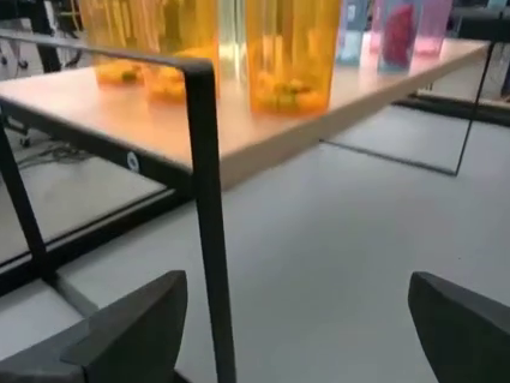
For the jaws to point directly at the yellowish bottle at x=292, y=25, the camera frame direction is up.
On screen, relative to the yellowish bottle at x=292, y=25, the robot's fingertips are lower.
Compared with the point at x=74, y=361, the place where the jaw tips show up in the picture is higher.
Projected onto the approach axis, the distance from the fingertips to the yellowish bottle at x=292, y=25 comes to 95 millimetres.
